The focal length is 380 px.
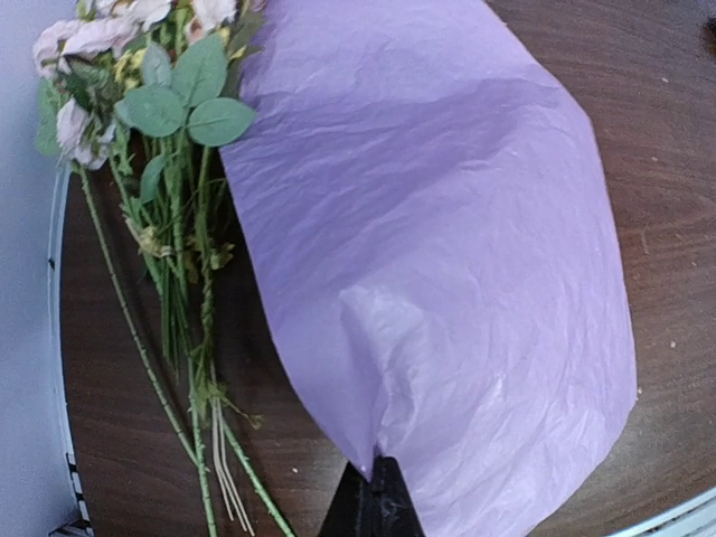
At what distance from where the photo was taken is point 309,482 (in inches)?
9.06

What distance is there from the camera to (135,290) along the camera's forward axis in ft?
0.812

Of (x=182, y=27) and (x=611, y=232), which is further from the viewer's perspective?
(x=611, y=232)

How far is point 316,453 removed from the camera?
9.16 inches

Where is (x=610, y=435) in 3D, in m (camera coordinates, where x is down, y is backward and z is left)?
(0.112, -0.216, -0.174)

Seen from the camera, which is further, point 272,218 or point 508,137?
point 508,137

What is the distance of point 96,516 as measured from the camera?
0.226 m

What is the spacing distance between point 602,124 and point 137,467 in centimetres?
47.1

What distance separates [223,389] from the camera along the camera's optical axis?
0.771 ft

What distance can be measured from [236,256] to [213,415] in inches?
4.36

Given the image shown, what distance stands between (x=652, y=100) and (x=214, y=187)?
1.299 feet

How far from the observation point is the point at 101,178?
25.9 cm

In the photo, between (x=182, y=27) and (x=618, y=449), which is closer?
(x=182, y=27)

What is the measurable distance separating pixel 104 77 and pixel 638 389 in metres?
0.464

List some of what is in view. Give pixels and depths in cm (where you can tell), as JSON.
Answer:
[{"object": "flowers", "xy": [157, 112], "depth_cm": 19.5}, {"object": "paper", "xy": [448, 246]}]

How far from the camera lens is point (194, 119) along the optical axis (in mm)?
207

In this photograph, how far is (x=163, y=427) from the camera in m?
0.235

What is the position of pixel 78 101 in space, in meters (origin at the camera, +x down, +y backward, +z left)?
(-0.127, -0.192, 0.205)
